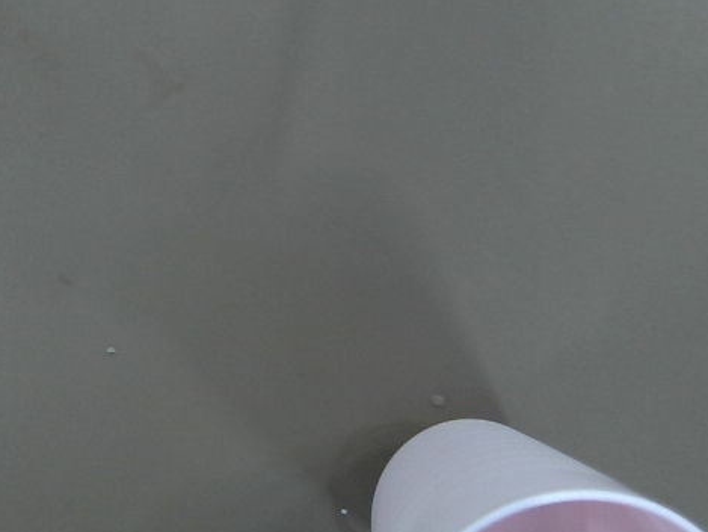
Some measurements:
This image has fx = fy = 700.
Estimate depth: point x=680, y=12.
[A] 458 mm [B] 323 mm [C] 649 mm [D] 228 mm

D

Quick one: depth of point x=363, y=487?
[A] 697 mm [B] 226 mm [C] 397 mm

B

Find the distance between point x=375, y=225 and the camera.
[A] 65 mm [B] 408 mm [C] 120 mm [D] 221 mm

D

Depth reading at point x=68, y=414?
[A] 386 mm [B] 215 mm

B

